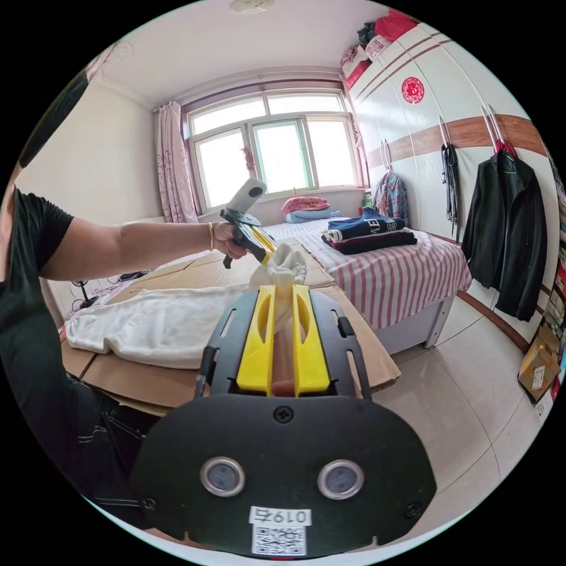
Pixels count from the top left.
Q1. what is distance of point (362, 188) to the camera
(in m)
A1. 3.26 m

Q2. does the camera sit more than 6 m from point (371, 187)
A2. no

Q3. point (364, 170) further from lens than point (207, 272)
A3. yes

Q4. What distance separates point (369, 220) from the camera? (in m)
A4. 0.83 m

Q5. Not the pixel distance, the real one: how far is point (207, 272) from point (369, 220)? (in m)
A5. 1.00 m

Q6. Point (350, 194) closer than point (421, 337)?
A6. no

Q7. Next, the distance between point (362, 188) and point (350, 194). (in m)
A7. 0.40 m

